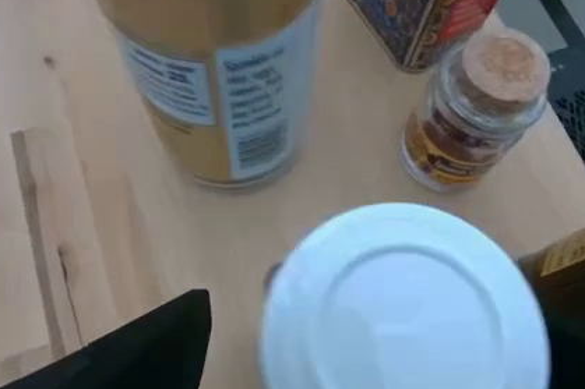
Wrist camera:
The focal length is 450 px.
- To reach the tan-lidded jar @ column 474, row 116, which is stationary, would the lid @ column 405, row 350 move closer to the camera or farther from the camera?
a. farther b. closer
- a
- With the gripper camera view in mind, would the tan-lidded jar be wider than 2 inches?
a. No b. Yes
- a
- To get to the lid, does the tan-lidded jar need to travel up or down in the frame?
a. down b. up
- a
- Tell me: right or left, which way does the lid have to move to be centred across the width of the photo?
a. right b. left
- b
